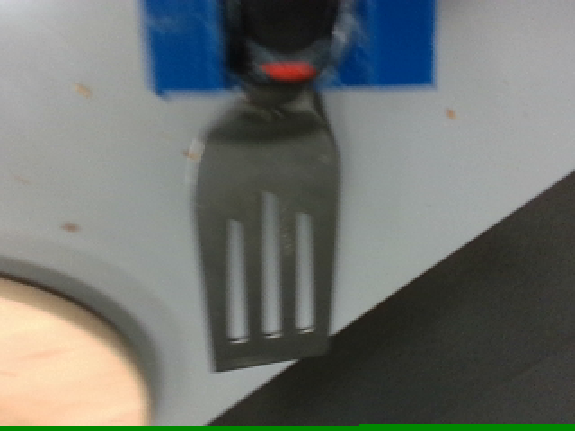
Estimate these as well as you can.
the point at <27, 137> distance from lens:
0.14 m
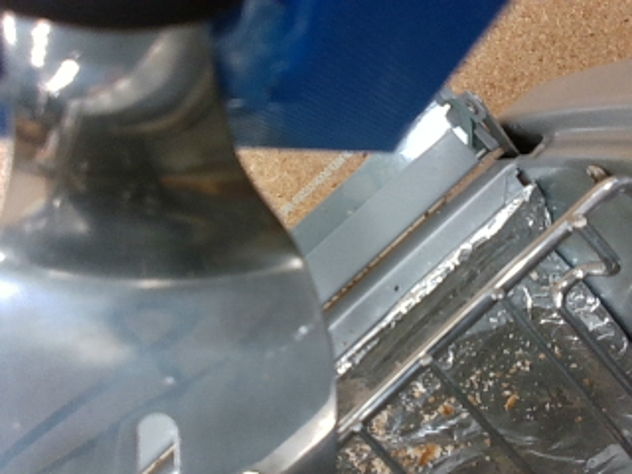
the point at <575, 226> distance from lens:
0.11 m
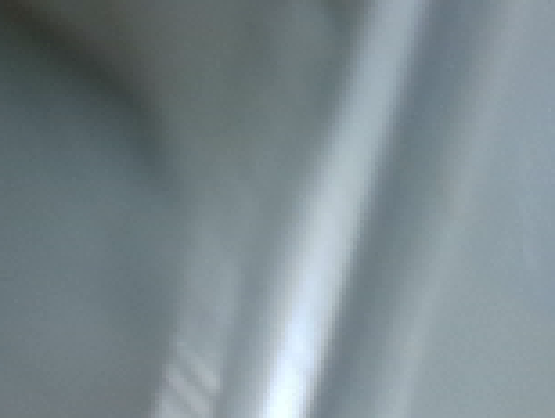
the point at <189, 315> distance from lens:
0.06 m
